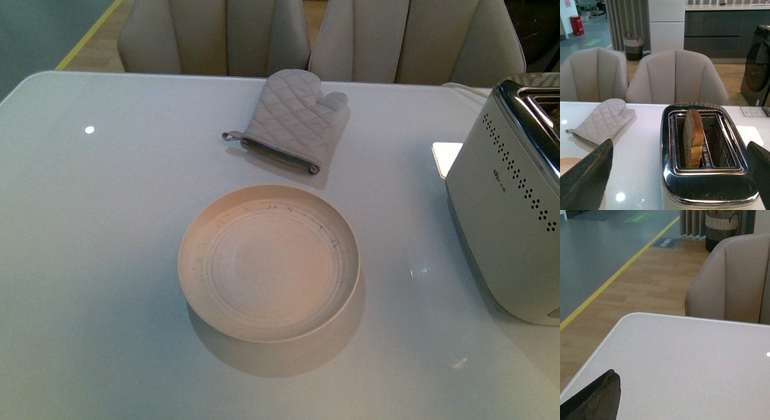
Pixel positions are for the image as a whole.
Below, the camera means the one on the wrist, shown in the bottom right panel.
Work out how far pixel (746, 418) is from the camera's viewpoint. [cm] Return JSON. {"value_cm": 50.1}
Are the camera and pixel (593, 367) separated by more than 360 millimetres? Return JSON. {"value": true}
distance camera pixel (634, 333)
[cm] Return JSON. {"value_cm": 77.4}
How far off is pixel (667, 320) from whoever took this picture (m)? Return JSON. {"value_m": 0.832}
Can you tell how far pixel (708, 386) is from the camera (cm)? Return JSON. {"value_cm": 58.4}
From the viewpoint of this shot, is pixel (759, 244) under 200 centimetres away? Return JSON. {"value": true}
